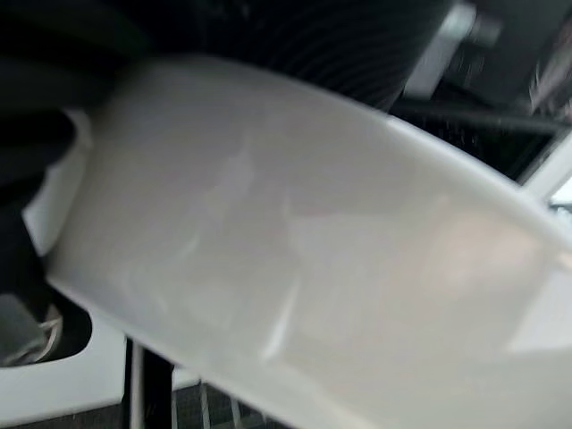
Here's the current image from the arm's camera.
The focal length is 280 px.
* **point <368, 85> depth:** 55 mm
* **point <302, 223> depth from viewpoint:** 52 mm
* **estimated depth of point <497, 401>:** 52 mm
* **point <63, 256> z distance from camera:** 61 mm
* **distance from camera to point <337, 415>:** 54 mm
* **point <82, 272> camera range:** 60 mm
